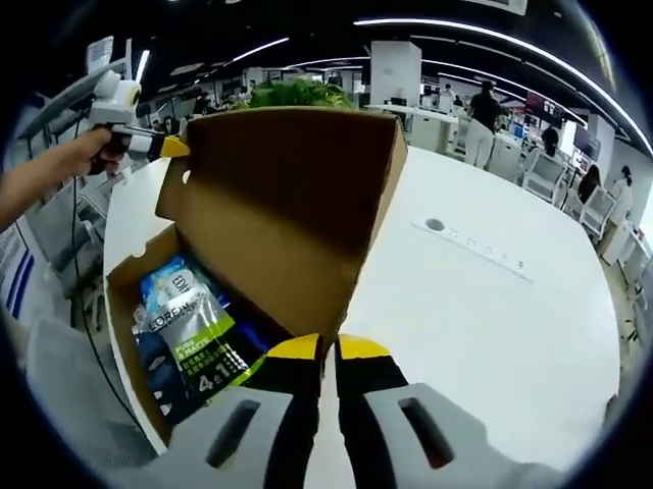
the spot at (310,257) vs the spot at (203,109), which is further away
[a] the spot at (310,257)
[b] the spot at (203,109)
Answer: b
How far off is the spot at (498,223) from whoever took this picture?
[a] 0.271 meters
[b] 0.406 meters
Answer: b
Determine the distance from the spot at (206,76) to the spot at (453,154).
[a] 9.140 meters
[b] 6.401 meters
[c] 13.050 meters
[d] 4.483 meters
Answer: b
